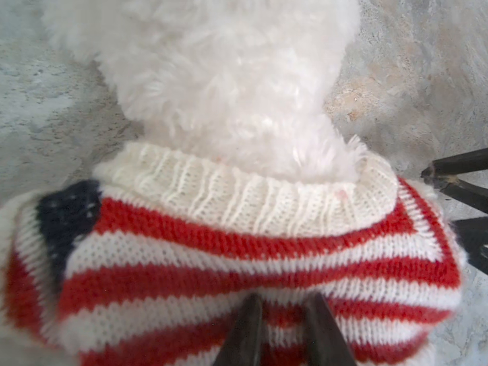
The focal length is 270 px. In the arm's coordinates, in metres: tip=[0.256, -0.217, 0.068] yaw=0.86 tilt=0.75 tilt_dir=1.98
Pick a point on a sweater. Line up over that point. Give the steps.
Sweater: pixel (243, 241)
Where the gripper would land: (279, 307)
Offset right in the picture ≈ -0.016 m
Offset up in the picture ≈ 0.023 m
Picture right, in the arm's axes = (cos(yaw), sin(yaw)) = (cos(0.86), sin(0.86)) = (0.652, 0.758)
Picture up, in the arm's axes = (-sin(yaw), cos(yaw)) = (-0.758, 0.652)
Move = offset right × picture right + offset up × picture up = -0.016 × (0.652, 0.758) + 0.023 × (-0.758, 0.652) = (-0.028, 0.003) m
Target = tip + move = (0.256, -0.217) + (-0.028, 0.003) = (0.228, -0.214) m
Length of the move = √((-0.028)² + 0.003²) = 0.028 m
Lined up before the move (within 0.02 m)? 0.028 ≥ 0.02, so no
